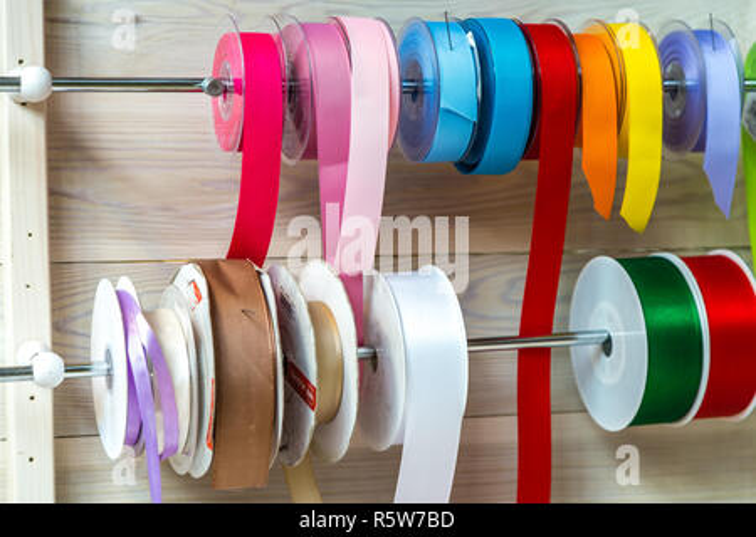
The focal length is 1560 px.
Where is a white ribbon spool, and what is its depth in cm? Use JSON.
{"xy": [415, 380], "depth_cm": 84.8}
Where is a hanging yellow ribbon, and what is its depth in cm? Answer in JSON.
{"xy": [640, 123], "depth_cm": 90.2}
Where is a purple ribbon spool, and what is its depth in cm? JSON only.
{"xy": [145, 391], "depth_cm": 83.3}
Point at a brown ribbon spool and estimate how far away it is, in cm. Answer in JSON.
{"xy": [241, 375], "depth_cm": 83.7}
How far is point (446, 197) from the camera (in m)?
0.985
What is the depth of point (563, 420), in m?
1.027
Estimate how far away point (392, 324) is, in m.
0.865
